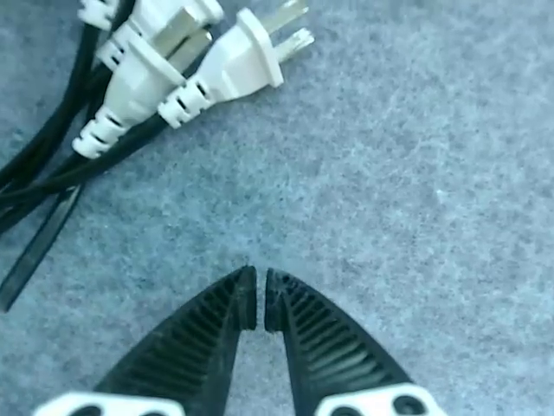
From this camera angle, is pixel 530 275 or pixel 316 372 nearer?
pixel 316 372

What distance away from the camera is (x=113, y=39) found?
114 mm

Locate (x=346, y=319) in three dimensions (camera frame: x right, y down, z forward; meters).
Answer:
(0.016, 0.029, 0.100)

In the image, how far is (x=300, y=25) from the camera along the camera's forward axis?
12.7 cm

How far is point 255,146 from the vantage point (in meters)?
0.13

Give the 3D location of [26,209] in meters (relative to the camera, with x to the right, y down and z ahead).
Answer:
(-0.080, 0.000, 0.120)

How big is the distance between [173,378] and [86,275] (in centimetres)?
6.2

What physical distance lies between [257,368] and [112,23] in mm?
114

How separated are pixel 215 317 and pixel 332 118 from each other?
2.84 inches

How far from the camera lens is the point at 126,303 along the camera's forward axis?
128 millimetres

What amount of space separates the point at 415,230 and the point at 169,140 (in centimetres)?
8.6

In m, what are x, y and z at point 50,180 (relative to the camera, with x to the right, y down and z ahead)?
(-0.070, -0.008, 0.116)

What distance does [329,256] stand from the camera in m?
0.13

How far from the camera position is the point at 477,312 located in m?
0.13

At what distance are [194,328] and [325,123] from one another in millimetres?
75

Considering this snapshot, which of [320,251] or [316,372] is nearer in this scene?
[316,372]

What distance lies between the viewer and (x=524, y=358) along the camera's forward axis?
13.4cm

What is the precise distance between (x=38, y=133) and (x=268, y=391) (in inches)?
4.29

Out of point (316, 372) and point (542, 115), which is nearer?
point (316, 372)

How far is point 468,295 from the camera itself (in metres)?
0.13

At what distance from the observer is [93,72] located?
11.8cm
